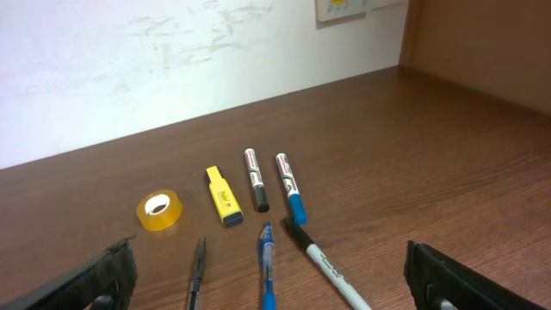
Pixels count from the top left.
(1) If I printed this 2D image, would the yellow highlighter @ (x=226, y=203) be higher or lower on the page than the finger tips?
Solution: In the 2D image, the yellow highlighter @ (x=226, y=203) appears higher than the finger tips.
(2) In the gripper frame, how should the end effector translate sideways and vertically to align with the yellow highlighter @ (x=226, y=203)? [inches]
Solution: The gripper should go 2.3in to the left and 5.1in down.
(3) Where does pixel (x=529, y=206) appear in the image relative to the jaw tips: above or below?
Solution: In the image, pixel (x=529, y=206) is above the jaw tips.
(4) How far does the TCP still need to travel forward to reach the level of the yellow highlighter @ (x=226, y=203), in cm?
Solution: Still 21.7cm.
